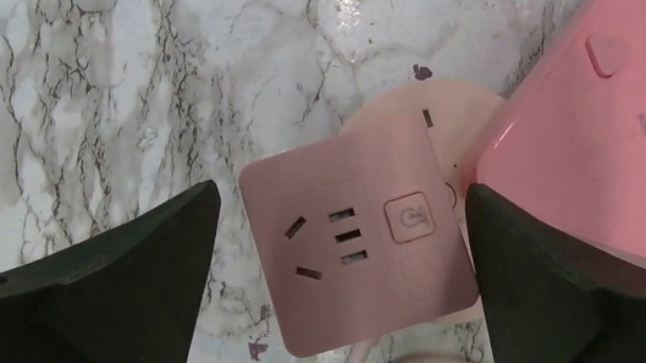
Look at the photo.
1. hand lined up w/ the pink triangular power strip at (640,116) to within 5 cm? (Y/N)
N.
2. Is the pink square socket cube at (357,245) inside 2.9 cm of the manipulator's finger tips? (Y/N)
Y.
3. Robot, how far forward along the gripper's axis is the pink triangular power strip at (640,116) from your fingertips, in centimeters?
Approximately 3.1 cm.
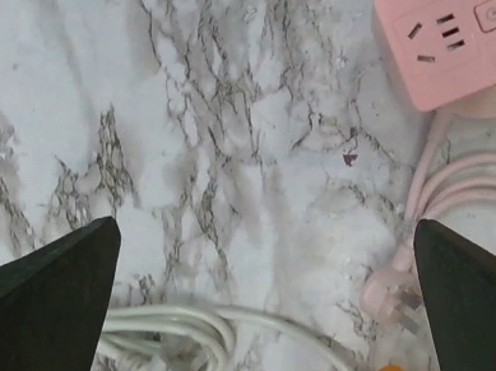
4. Is the pink cube socket at (457,45) inside 8 cm of the manipulator's finger tips? (Y/N)
N.
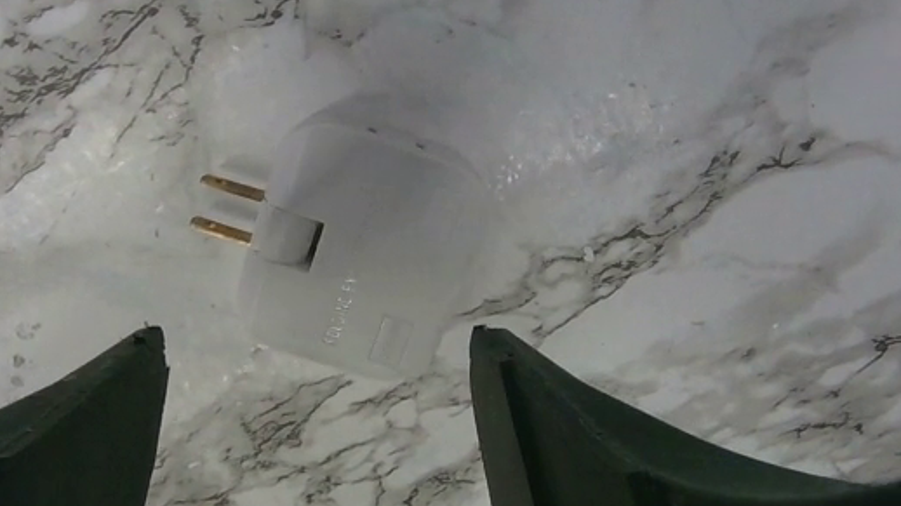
5. Is the white plug at (353,246) inside 7.2 cm of the manipulator's finger tips? (Y/N)
Y.
